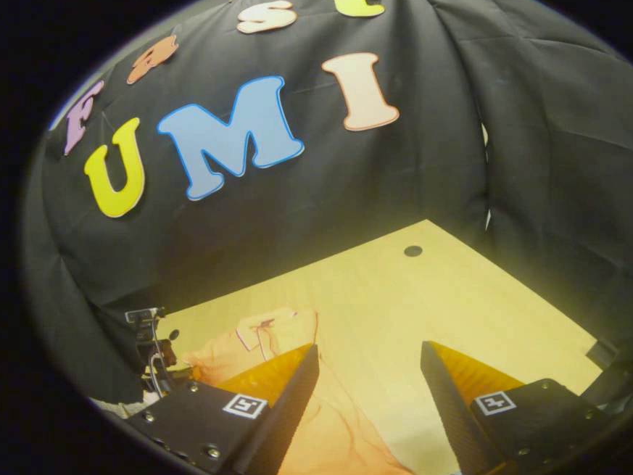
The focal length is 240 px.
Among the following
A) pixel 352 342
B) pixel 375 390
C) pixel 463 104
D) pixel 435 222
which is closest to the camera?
pixel 375 390

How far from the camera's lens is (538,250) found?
44.3cm

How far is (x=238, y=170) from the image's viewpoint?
625 mm

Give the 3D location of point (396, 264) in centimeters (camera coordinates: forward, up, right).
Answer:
(59.3, -8.2, 21.5)

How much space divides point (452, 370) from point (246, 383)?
106 millimetres

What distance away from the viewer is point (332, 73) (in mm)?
540

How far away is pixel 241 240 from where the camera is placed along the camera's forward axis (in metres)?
0.704

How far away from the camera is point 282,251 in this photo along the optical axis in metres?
0.741

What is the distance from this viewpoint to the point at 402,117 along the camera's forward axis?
1.980 feet

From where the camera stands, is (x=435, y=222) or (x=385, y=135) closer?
(x=385, y=135)

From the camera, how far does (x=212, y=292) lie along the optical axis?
754 millimetres

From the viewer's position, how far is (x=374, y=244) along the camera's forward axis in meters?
0.730

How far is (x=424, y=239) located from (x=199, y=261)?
73.0 cm

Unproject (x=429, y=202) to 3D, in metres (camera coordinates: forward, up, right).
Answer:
(0.717, 0.140, 0.380)

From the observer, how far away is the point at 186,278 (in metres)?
0.718

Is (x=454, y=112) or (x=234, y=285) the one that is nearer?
(x=454, y=112)

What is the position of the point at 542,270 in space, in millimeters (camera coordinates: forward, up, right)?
(436, -106, 651)

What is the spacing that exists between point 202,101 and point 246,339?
742 mm

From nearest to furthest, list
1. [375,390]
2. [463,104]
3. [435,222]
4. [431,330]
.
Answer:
[375,390], [431,330], [463,104], [435,222]

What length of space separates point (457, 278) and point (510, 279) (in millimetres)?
129

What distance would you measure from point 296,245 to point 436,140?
23.20 inches

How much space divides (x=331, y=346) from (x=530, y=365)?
37.8cm
